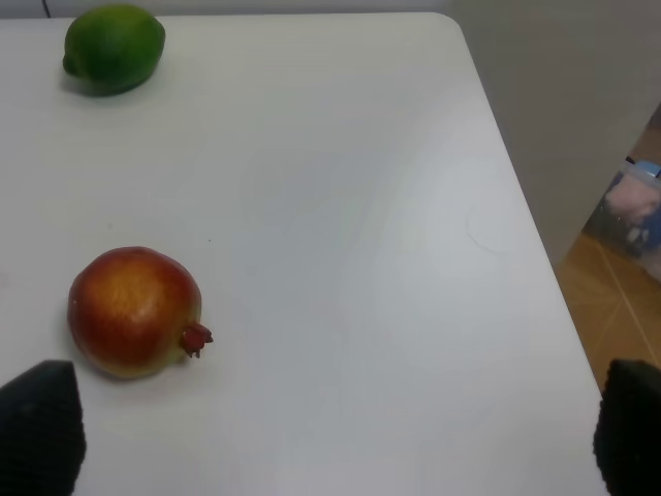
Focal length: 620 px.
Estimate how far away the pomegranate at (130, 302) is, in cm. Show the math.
Real size ≈ 7.4 cm
Endpoints: (107, 252), (161, 369)
Size in the image = √((161 - 107)² + (369 - 252)²) = 129 px
Distance from the camera = focal length · real size / size in the image = 620 · 7.4 / 129 = 35.6 cm
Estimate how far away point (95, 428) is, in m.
0.361
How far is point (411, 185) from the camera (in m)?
0.477
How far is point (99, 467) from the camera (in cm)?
34.7
